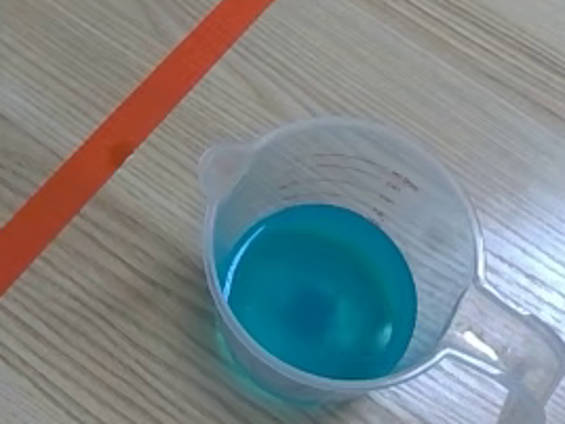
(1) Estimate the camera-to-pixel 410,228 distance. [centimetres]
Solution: It's about 32.0cm away.
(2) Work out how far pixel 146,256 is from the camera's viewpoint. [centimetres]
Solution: Close to 35.4cm.
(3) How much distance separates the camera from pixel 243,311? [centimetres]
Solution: Depth: 32.5cm.
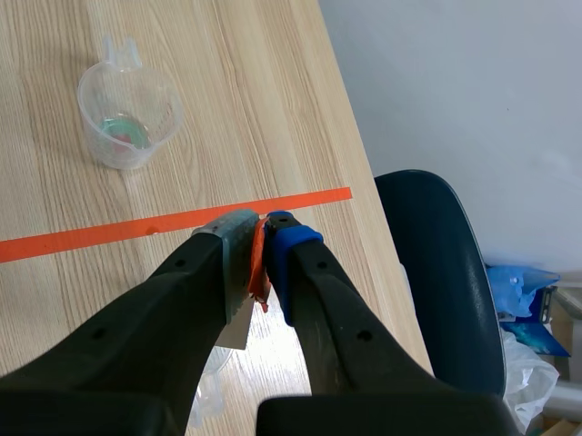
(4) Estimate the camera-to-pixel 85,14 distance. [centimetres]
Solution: It's about 42.1cm away.
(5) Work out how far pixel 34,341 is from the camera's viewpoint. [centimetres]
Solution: Close to 32.3cm.
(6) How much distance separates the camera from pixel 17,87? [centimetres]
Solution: Depth: 36.5cm.
